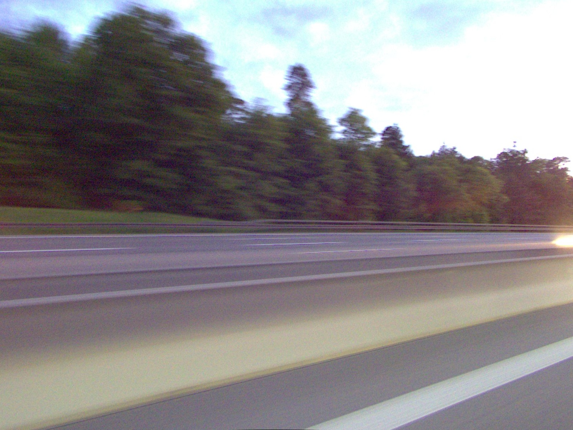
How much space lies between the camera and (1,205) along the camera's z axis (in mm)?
29022

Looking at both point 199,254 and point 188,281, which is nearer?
point 188,281

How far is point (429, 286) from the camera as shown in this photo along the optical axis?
4818 mm

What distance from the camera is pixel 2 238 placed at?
56.2ft

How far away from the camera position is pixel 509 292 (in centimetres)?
579

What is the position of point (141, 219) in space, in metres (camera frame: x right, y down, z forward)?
(-11.75, 0.37, 28.31)

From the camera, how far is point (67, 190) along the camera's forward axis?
102 ft

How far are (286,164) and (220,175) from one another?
1039cm

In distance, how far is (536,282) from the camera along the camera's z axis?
20.8 ft

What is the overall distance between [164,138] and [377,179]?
3509cm

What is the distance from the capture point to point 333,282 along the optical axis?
3941 millimetres

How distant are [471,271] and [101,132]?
3252cm

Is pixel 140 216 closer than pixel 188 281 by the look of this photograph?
No

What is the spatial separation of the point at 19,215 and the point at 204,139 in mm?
17576

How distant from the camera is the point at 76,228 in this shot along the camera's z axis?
23243 millimetres

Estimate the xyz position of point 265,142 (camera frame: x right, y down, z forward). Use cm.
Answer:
(-243, -796, 4058)

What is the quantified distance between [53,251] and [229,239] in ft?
30.8

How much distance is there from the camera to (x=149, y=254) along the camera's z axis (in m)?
12.7

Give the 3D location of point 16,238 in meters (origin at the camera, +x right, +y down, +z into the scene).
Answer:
(-13.51, 1.14, 17.34)

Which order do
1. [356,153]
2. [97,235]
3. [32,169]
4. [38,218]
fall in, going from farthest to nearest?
1. [356,153]
2. [32,169]
3. [38,218]
4. [97,235]

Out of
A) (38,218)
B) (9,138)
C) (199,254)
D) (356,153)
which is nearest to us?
(199,254)

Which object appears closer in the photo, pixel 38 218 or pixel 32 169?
pixel 38 218

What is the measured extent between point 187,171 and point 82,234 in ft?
49.9
